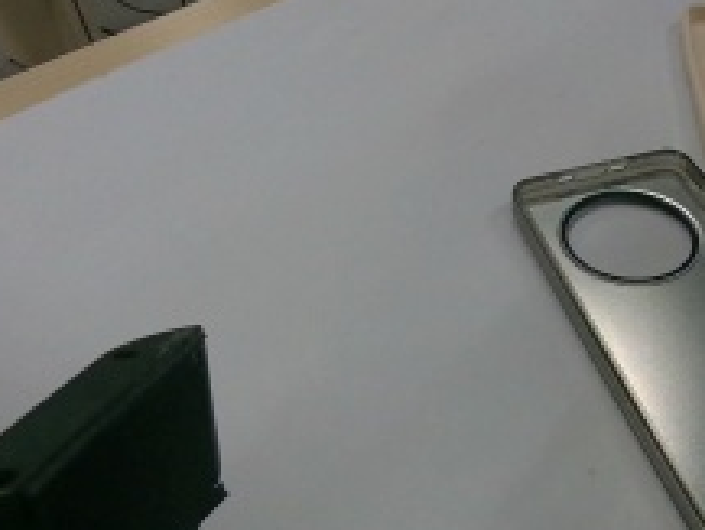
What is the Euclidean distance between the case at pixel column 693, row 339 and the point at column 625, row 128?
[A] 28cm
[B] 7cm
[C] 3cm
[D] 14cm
[D] 14cm
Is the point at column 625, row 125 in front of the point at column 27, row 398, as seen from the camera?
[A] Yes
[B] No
[B] No
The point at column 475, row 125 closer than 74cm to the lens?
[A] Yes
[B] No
[A] Yes
